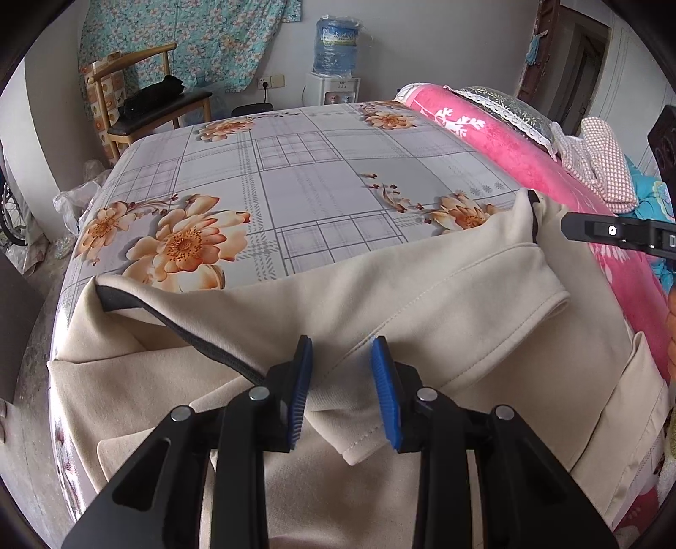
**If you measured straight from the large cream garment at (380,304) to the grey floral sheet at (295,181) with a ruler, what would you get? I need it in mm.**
168 mm.

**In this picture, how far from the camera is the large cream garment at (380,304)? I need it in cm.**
15 cm.

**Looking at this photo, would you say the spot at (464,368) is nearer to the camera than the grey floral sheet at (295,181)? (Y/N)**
Y.

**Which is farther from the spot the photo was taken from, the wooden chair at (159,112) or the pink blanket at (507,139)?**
The wooden chair.

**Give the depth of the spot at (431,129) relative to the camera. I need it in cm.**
37 cm.

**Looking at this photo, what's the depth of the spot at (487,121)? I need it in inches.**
15 in.

